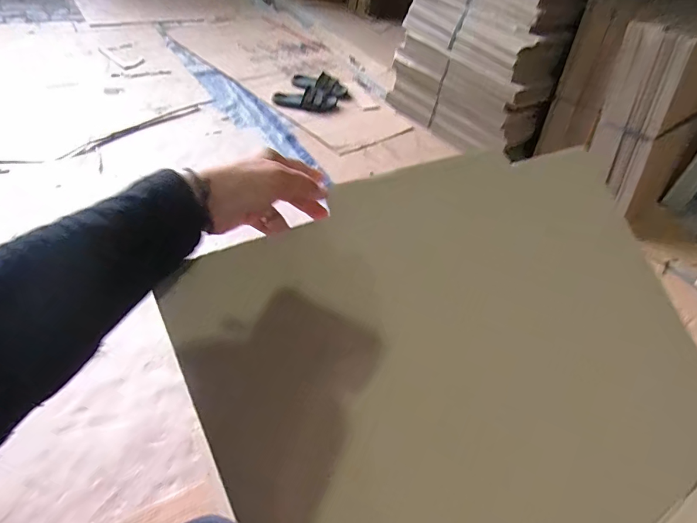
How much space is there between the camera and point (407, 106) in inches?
67.98

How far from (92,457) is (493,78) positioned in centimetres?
147.0

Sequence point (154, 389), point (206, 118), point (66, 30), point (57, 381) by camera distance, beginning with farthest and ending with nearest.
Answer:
point (66, 30)
point (206, 118)
point (154, 389)
point (57, 381)

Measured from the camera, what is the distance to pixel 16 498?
2.224 feet

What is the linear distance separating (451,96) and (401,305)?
1230 millimetres

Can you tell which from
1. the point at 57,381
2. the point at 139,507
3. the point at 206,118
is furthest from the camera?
the point at 206,118

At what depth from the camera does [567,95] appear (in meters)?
1.346

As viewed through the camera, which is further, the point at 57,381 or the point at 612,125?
the point at 612,125

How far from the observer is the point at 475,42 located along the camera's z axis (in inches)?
55.22

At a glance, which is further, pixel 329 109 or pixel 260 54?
pixel 260 54

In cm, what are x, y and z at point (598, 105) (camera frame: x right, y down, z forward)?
(75.0, -46.8, 126.3)

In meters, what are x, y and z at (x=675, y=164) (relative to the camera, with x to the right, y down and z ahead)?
(1.056, -0.313, 1.360)

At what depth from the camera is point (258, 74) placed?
190.6 centimetres

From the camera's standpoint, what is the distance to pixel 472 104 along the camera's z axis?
1485 mm

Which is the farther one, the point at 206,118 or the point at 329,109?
the point at 329,109

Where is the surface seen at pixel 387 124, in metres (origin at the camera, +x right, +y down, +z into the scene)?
(0.153, -0.536, 1.647)

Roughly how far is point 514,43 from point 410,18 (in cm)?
47.2

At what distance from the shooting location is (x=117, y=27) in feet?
6.880

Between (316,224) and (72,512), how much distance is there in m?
0.665

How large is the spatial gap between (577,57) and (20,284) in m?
1.494

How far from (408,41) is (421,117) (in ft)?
0.918

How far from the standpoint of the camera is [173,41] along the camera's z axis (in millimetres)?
2026

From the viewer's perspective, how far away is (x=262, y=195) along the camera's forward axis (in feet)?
1.126
